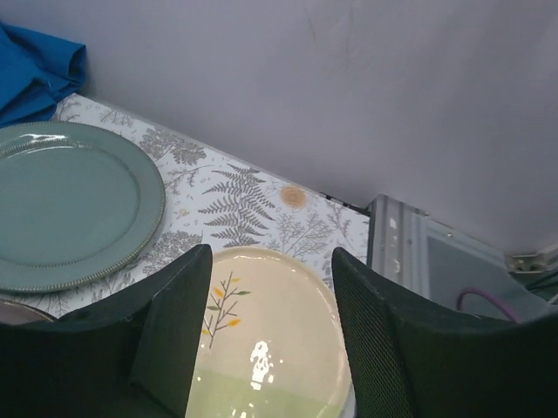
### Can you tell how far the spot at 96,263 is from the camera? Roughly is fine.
about 33 cm

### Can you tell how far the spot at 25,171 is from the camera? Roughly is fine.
about 37 cm

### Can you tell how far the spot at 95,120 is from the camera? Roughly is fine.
about 46 cm

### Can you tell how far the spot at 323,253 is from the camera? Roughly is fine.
about 45 cm

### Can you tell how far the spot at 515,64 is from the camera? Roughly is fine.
about 36 cm

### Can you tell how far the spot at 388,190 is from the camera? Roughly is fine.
about 54 cm

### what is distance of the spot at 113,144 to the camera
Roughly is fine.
about 43 cm

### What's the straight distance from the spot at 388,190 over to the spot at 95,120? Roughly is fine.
about 44 cm

